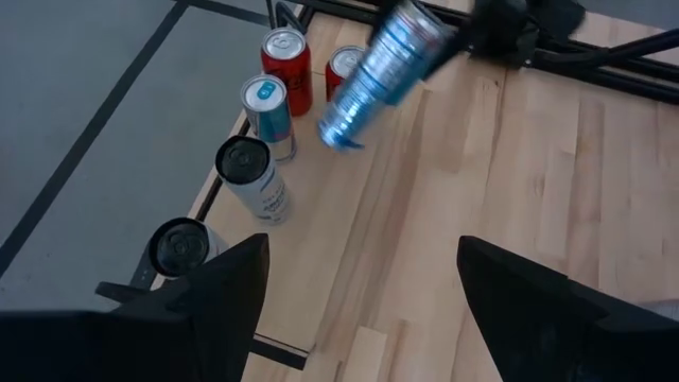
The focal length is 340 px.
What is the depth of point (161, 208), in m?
1.374
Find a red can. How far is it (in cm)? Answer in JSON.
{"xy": [286, 54], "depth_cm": 43.2}
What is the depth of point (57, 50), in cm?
167.2
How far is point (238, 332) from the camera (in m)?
0.077
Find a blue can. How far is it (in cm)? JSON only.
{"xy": [262, 91], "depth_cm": 39.6}
